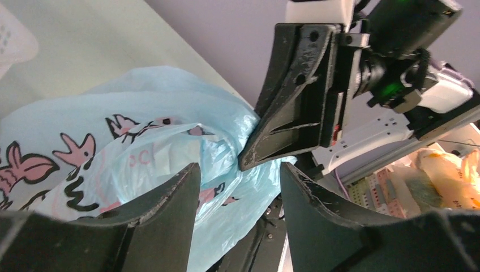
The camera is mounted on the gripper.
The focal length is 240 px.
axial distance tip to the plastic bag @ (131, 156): 10 mm
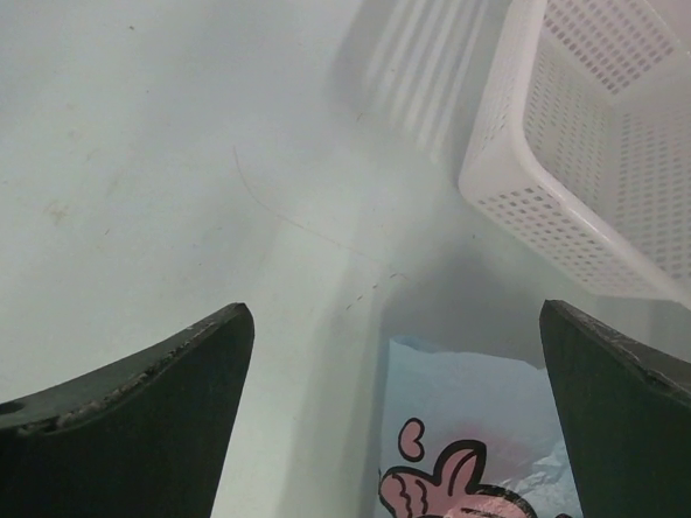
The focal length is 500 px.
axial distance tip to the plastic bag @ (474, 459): 5 mm
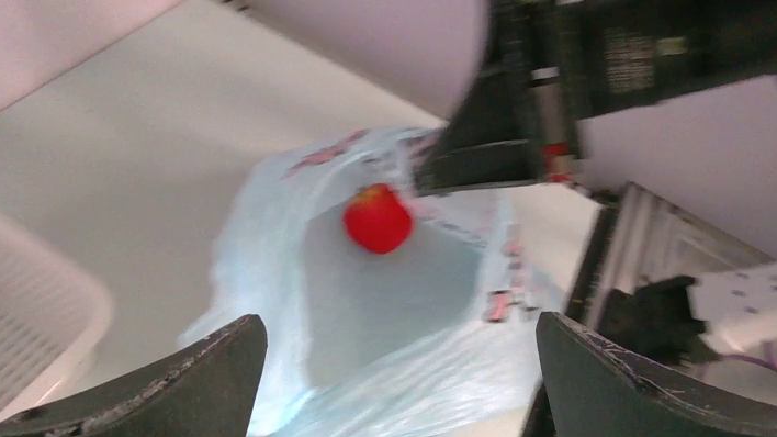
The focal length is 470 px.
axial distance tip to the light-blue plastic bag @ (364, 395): 27 mm
